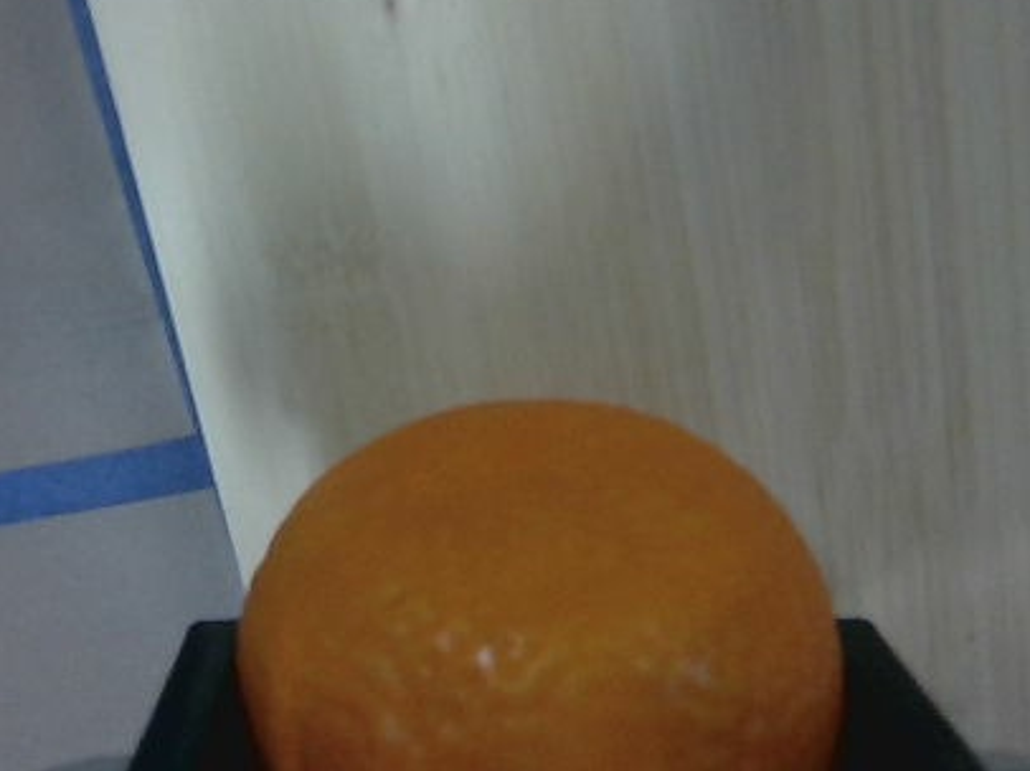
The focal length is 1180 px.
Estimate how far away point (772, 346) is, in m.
0.171
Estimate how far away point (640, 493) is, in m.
0.141
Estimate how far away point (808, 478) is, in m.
0.175
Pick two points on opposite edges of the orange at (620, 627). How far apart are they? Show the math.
Actual span ≈ 6.8 cm
Edges: (242, 627), (833, 627)
Span in the image = 833 − 242 = 591 px
